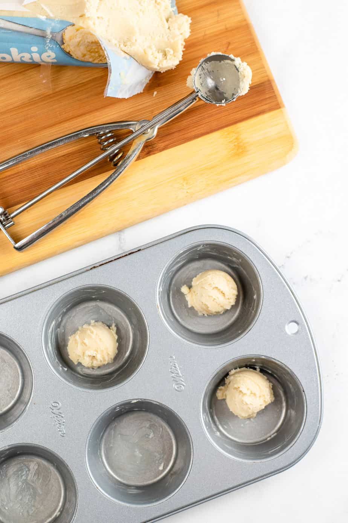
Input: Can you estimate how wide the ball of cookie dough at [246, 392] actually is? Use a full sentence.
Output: The real-world width of the ball of cookie dough at [246, 392] is close to 3.8 cm.
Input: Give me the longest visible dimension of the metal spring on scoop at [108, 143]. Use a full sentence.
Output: At full length, the metal spring on scoop at [108, 143] measures close to 2.5 cm.
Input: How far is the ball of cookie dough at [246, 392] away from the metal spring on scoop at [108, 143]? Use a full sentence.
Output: A string stretched from the ball of cookie dough at [246, 392] to the metal spring on scoop at [108, 143] would measure 19.0 cm.
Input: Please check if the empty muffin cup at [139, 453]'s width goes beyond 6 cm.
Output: Yes
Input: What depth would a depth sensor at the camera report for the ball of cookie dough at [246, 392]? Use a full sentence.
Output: From the lens, the ball of cookie dough at [246, 392] is about 43.9 cm away.
